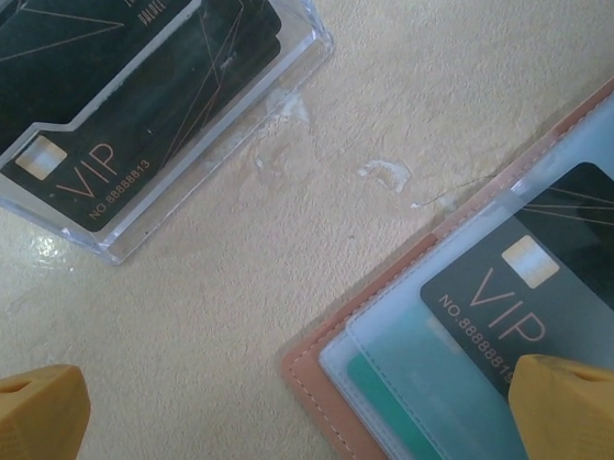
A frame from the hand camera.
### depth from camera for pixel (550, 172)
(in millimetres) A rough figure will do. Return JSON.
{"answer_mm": 114}

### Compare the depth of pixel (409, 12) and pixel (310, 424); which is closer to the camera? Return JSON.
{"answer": "pixel (310, 424)"}

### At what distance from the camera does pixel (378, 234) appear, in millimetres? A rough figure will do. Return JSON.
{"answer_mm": 128}

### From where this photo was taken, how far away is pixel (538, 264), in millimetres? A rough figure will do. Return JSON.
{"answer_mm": 107}

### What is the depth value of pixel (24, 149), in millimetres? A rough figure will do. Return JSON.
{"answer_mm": 108}

